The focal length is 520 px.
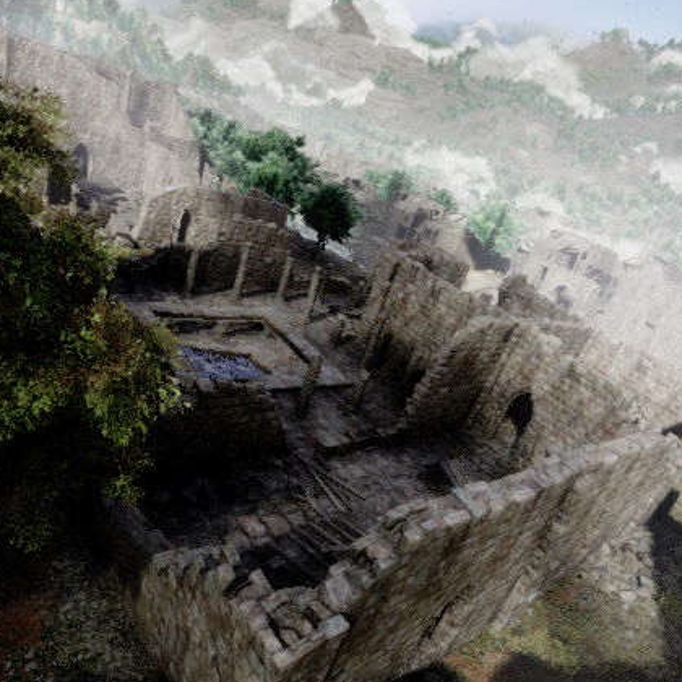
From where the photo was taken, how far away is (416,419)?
2551cm

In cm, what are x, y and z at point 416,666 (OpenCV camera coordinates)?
(209, 896, 1347)

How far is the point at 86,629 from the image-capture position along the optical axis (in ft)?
44.5

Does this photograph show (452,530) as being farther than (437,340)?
No

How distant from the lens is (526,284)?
43944 mm

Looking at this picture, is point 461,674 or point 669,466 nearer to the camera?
point 461,674

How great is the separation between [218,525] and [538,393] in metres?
16.9

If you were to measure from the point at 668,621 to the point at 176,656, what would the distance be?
17743 millimetres

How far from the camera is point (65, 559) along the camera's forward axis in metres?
15.6

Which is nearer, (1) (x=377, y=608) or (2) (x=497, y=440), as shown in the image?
(1) (x=377, y=608)

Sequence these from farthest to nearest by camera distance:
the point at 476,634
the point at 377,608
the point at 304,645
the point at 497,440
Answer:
the point at 497,440 > the point at 476,634 > the point at 377,608 > the point at 304,645

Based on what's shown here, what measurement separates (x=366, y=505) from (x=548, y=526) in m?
8.17

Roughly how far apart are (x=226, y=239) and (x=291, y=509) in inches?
924

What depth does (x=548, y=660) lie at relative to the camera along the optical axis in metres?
15.3

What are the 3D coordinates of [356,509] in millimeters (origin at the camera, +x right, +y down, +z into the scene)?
(661, 6700, 20155)

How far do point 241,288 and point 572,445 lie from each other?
77.4 feet

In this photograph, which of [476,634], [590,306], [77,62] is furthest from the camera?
[590,306]

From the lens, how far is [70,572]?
15.2 meters

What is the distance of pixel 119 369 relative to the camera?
25.3ft

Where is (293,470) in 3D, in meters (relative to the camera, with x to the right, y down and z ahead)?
(-1.86, 5.27, 20.90)

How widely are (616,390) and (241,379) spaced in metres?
17.1

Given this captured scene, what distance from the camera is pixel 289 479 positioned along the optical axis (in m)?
20.1

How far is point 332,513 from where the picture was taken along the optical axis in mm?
19499
